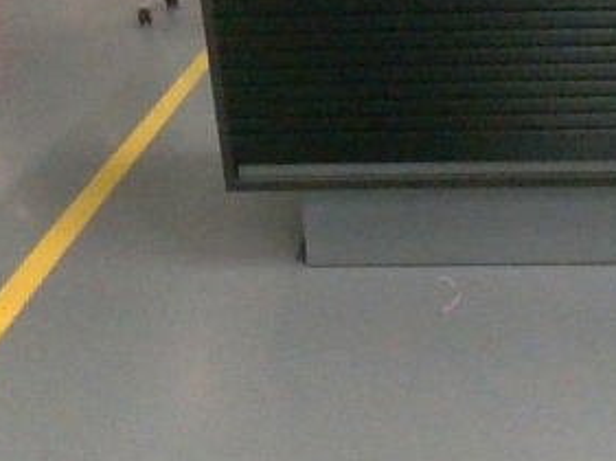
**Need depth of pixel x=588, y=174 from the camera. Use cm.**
110.1 cm

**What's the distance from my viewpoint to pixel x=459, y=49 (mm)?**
1056 mm

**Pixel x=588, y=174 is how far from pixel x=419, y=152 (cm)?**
21.8 cm

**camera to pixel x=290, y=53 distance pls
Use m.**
1.094 m

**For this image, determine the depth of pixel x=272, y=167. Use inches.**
45.8 in

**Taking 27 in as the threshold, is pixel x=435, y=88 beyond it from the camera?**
Yes

